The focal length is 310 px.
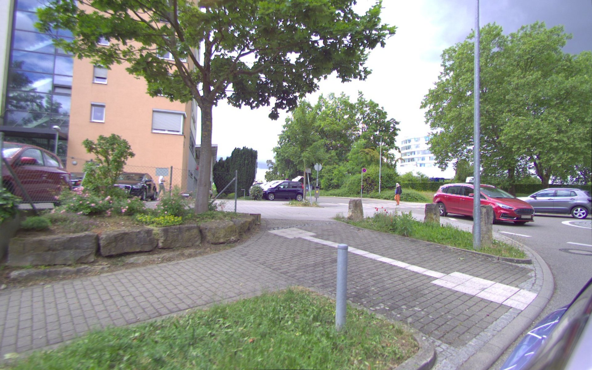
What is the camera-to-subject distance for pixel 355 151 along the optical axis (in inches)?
1501

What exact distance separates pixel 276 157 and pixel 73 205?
5789 centimetres

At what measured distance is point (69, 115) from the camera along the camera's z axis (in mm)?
21400

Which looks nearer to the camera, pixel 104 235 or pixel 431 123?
pixel 104 235

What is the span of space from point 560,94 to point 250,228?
104ft

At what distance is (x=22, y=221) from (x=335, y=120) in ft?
148

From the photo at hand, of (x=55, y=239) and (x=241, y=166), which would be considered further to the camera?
(x=241, y=166)

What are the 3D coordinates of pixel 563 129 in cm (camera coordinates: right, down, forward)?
(2406, -446, 2714)

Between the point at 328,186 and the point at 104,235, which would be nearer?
the point at 104,235

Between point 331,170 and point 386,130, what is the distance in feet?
34.5

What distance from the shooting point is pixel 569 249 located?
749cm

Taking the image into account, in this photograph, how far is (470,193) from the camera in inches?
538

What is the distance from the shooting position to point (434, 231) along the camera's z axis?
793 centimetres

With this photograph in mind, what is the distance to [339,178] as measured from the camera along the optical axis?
3941cm

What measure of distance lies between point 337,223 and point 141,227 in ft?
18.1

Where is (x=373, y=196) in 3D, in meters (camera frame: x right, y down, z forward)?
(8.59, 1.52, 32.19)

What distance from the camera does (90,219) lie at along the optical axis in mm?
5402

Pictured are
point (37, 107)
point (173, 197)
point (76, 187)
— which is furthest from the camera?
point (37, 107)

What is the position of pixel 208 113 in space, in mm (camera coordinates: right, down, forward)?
(-1930, -1508, 7101)

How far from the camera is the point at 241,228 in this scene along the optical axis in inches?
278

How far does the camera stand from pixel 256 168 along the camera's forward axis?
25558mm

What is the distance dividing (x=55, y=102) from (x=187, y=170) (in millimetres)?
11167

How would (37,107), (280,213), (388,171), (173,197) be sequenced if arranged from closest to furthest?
1. (173,197)
2. (280,213)
3. (37,107)
4. (388,171)
